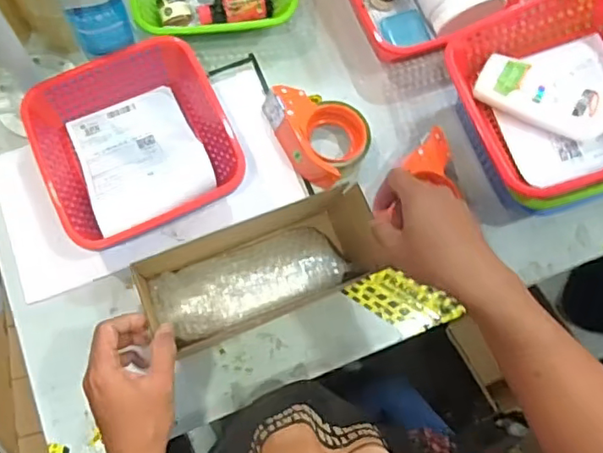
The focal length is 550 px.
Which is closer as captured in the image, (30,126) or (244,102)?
(30,126)

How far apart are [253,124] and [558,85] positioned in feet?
1.27

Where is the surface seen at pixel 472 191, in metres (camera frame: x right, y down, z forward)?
(0.235, -0.050, 0.798)

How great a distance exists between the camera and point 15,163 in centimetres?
70.9

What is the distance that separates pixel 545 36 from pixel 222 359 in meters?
0.58

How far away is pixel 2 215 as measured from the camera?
0.69 meters

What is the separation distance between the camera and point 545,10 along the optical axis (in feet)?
2.30

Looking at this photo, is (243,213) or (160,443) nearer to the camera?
(160,443)

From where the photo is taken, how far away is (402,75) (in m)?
0.82

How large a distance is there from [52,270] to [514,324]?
0.54m

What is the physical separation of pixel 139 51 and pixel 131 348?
0.37m

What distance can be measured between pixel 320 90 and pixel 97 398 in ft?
1.70

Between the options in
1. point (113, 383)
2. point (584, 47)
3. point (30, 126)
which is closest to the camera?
point (113, 383)

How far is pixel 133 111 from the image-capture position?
2.395 ft

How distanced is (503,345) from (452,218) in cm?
11.1

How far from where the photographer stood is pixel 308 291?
2.145ft

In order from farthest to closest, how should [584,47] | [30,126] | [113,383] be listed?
[584,47] > [30,126] > [113,383]

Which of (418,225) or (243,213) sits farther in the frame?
(243,213)

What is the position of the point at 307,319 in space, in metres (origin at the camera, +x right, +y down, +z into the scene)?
(0.006, 0.116, 0.716)

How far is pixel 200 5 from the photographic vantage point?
30.40 inches

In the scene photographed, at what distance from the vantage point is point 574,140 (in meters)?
0.70

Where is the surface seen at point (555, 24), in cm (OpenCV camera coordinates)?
(31.9, -25.7, 71.6)

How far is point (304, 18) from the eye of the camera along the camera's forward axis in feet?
2.66
